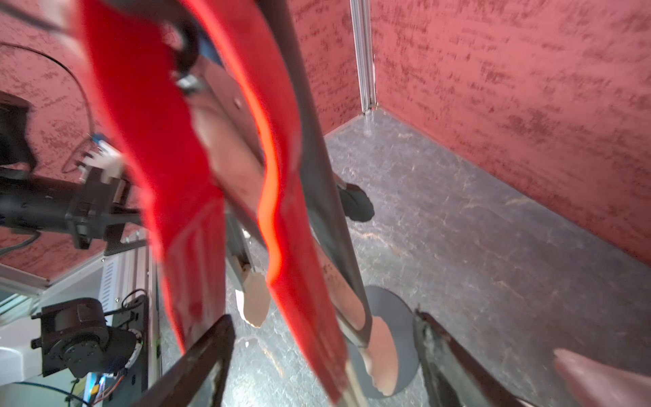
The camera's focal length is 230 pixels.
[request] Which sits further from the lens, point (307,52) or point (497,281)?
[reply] point (307,52)
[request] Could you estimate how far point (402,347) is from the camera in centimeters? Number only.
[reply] 33.5
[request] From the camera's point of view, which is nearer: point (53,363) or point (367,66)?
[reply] point (53,363)
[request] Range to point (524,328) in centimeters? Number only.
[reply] 31.5
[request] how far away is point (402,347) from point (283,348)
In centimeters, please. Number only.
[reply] 18.7
